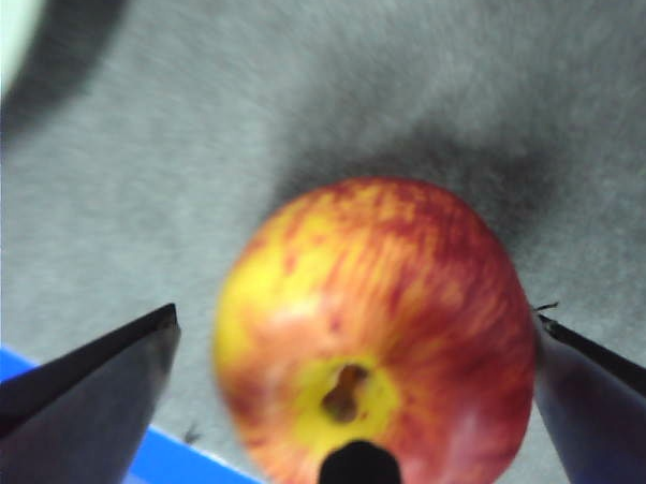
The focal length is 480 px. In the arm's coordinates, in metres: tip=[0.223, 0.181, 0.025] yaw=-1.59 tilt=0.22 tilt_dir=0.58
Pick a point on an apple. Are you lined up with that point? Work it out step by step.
Apple: pixel (398, 260)
Where the gripper would land: (351, 318)
Error right in the image ≈ 0.013 m
Error up in the image ≈ 0.026 m
Image right, in the arm's axes = (cos(yaw), sin(yaw)) = (cos(-1.59), sin(-1.59)) = (-0.019, -1.000)
Image up, in the arm's axes = (-sin(yaw), cos(yaw)) = (1.000, -0.019)
Move = error right · image right + error up · image up = 0.013 · (-0.019, -1.000) + 0.026 · (1.000, -0.019) = (0.026, -0.013) m
Target = tip + move = (0.223, 0.181) + (0.026, -0.013) = (0.249, 0.168) m
Length of the move = √(0.026² + (-0.013)²) = 0.029 m
Lined up (within 0.02 m)? 0.029 ≥ 0.02, so no
